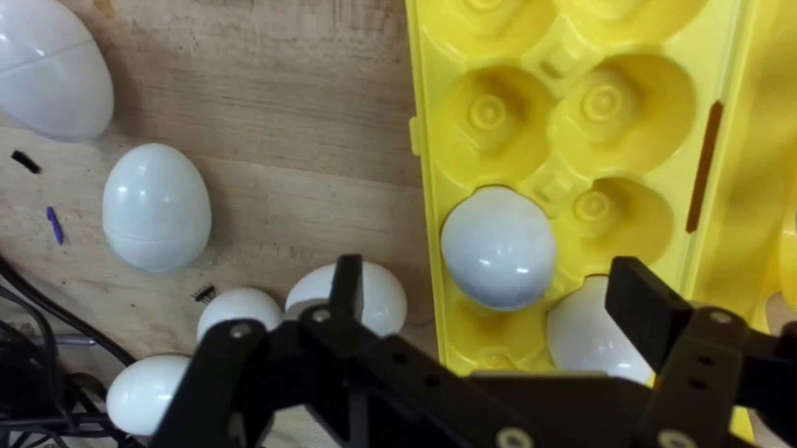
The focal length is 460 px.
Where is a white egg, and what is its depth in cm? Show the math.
Location: (496, 240)
Edges: (464, 200), (538, 299)
Size in the image = √((538 - 464)² + (299 - 200)²) = 124 px
Real size ≈ 4.5 cm
Distance = focal length · real size / size in the image = 460 · 4.5 / 124 = 16.7 cm
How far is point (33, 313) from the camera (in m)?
0.247
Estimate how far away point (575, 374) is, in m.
0.098
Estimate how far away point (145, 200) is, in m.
0.198
